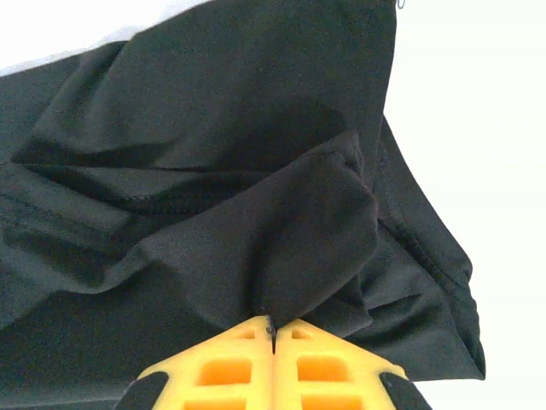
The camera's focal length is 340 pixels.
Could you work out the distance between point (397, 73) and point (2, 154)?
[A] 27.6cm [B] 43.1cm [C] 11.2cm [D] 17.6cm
[D] 17.6cm
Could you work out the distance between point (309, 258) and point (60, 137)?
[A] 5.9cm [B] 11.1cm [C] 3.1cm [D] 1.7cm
[B] 11.1cm
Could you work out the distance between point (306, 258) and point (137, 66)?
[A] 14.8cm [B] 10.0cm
[B] 10.0cm
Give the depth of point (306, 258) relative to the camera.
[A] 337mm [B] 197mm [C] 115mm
[C] 115mm
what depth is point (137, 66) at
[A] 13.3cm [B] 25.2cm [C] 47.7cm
[A] 13.3cm
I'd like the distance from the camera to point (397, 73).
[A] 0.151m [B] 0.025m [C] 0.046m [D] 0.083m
[A] 0.151m
